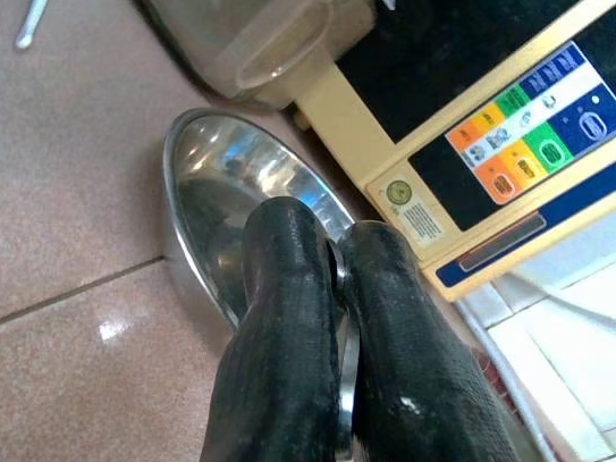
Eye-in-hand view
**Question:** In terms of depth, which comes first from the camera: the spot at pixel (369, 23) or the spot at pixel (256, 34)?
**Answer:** spot at pixel (256, 34)

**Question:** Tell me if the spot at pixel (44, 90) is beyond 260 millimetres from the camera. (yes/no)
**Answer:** No.

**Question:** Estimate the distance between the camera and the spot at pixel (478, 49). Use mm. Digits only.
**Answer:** 320

